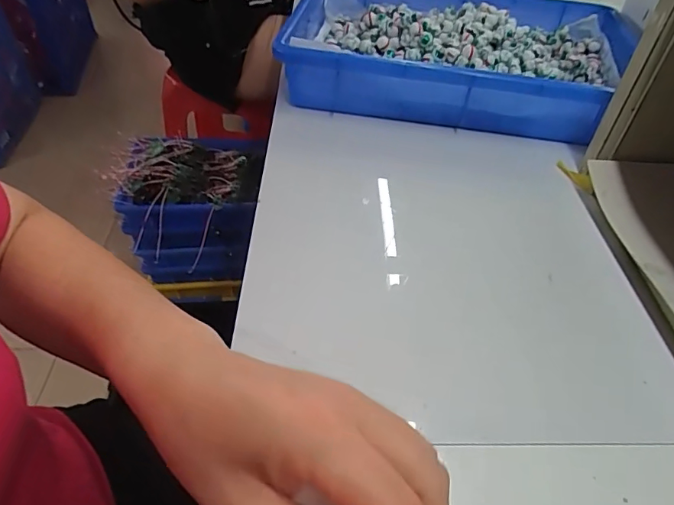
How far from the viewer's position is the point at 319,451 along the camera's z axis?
158mm

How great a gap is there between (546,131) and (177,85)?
38.92 inches

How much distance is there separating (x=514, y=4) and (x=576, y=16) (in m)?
0.076

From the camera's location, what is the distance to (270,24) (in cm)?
102.1

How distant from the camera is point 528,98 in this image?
42.2 cm

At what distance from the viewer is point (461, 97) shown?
438 millimetres

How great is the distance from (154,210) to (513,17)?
70.8 centimetres

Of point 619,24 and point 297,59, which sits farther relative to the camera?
point 619,24

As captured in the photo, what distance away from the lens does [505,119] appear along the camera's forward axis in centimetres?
45.0

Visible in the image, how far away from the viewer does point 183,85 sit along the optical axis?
1184 millimetres

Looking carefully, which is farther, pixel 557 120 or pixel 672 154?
pixel 557 120

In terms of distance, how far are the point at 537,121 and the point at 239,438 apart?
403 millimetres

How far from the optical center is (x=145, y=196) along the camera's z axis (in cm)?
94.6

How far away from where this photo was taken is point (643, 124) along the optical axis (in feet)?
1.218

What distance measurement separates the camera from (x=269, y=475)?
167 mm

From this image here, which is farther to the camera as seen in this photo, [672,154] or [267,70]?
[267,70]

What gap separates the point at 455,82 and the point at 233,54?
28.41 inches

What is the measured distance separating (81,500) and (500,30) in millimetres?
548

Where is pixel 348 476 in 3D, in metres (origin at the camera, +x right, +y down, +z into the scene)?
(0.004, 0.075, 0.154)

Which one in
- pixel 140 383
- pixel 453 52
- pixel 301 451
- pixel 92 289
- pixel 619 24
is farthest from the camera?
pixel 619 24

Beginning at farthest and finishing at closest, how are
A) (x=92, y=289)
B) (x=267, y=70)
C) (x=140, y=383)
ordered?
(x=267, y=70)
(x=92, y=289)
(x=140, y=383)

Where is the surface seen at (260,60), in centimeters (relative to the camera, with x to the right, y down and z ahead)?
(-15.3, -38.9, 99.3)

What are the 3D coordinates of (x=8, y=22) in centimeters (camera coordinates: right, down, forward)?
(-114.1, -79.8, 175.6)
